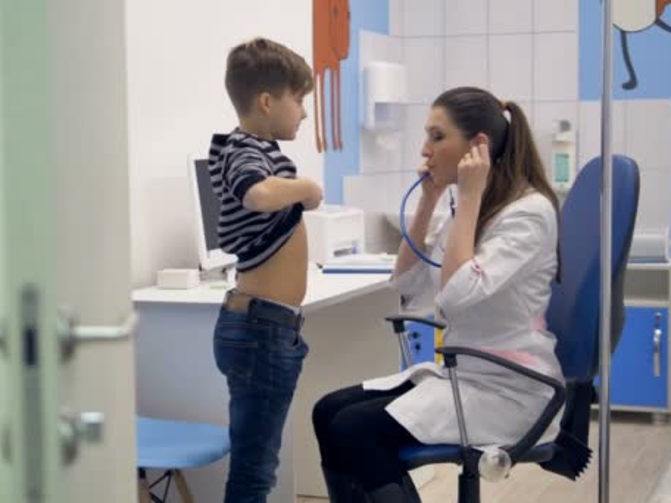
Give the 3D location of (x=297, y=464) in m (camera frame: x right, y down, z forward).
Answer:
(-0.12, 0.66, 3.52)

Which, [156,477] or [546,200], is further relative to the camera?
[156,477]

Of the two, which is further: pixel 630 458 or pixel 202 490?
pixel 630 458

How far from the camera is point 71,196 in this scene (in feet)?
3.60

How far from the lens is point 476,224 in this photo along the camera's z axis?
90.1 inches

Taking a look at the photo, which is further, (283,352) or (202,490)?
(202,490)

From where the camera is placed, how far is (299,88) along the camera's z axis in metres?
2.36

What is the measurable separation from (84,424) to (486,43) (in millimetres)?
4469

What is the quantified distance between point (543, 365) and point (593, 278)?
0.66 feet

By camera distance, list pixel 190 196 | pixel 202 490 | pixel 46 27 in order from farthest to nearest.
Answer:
pixel 190 196 > pixel 202 490 > pixel 46 27

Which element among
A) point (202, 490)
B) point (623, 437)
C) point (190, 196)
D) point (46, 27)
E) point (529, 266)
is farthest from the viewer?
point (623, 437)

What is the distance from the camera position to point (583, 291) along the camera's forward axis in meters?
2.30

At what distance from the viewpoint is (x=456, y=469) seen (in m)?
3.84

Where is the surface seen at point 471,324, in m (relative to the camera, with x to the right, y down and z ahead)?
(0.27, 0.15, 2.29)

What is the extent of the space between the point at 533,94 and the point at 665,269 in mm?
1116

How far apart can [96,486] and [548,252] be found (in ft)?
4.24

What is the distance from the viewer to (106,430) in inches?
49.6

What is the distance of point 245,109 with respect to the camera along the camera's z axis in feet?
7.68

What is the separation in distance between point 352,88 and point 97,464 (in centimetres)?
370

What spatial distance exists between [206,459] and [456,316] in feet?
2.01

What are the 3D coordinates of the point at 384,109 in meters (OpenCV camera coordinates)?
(0.22, -0.64, 5.07)

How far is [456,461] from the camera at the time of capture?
2179 mm

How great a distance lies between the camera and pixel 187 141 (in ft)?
11.4
